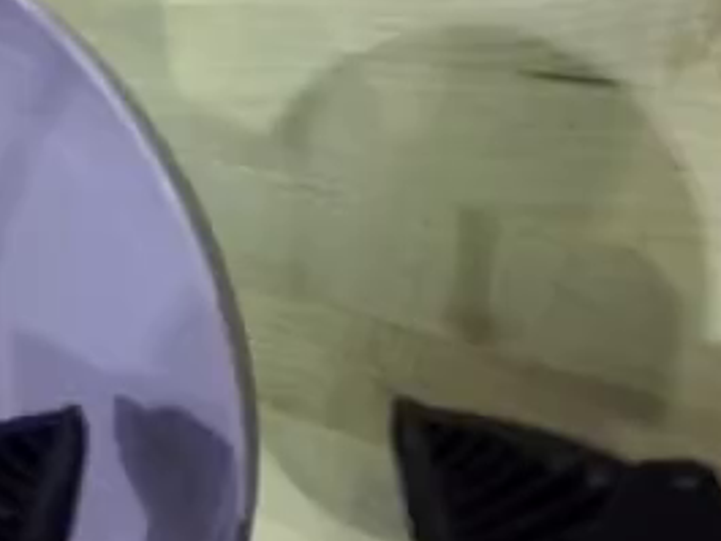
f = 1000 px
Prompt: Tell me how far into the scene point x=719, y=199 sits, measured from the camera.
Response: 12.1 inches

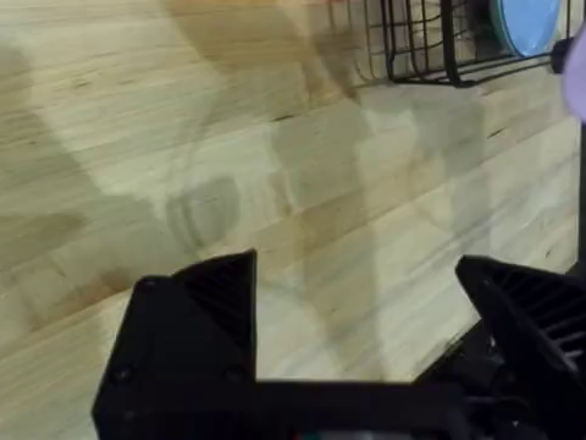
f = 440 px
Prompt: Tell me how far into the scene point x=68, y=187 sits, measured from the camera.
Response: 11.3 inches

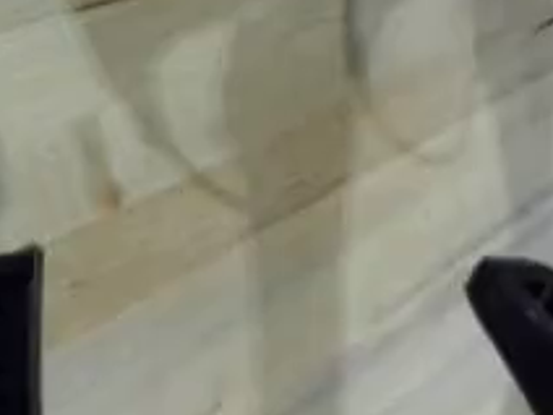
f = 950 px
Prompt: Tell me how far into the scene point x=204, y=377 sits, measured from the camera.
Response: 18.9 inches

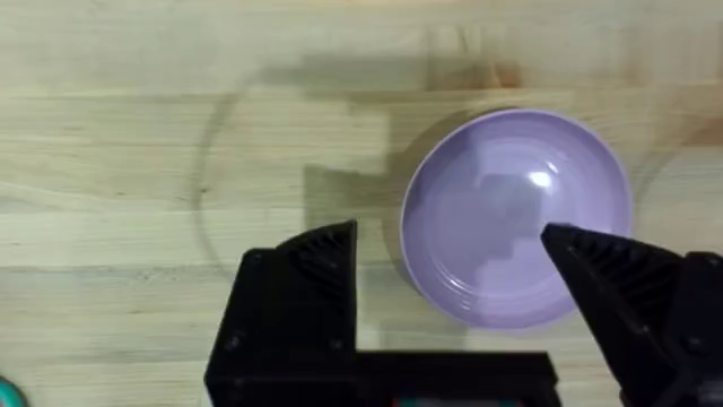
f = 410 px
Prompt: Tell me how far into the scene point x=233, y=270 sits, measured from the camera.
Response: 13.7 inches

